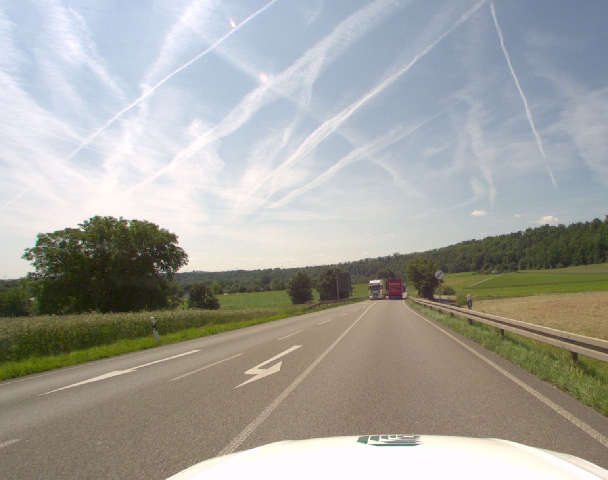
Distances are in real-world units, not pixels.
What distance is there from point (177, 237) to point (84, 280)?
12.8m

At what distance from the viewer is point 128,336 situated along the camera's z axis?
16.3 m

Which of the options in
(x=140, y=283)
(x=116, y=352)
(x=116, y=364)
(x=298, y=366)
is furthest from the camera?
(x=140, y=283)

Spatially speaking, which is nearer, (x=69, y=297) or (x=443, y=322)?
(x=443, y=322)

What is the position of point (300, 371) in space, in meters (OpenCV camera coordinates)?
(-0.03, 2.51, 7.38)

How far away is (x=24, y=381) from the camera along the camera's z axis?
8798 mm

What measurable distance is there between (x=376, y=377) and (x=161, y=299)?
5647 cm

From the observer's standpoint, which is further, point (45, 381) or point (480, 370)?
point (45, 381)

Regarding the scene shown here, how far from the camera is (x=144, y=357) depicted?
36.8ft

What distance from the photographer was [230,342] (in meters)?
13.3

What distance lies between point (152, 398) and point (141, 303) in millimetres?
56446

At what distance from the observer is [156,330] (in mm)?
17841

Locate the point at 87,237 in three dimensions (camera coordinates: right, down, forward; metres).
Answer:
(-27.27, 0.17, 58.00)

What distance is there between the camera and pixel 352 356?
338 inches

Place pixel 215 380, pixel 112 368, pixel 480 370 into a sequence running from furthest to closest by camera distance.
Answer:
pixel 112 368 → pixel 215 380 → pixel 480 370

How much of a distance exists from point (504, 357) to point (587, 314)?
45.2 metres

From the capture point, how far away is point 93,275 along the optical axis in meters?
65.8

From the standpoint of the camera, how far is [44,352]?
42.2 ft

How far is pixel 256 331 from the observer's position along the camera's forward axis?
1755 centimetres

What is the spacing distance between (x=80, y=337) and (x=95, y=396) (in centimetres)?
873

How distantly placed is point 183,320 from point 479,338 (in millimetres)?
14488

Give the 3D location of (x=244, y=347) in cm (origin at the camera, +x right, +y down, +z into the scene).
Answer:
(-164, 314, 1155)

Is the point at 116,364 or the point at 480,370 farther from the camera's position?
the point at 116,364
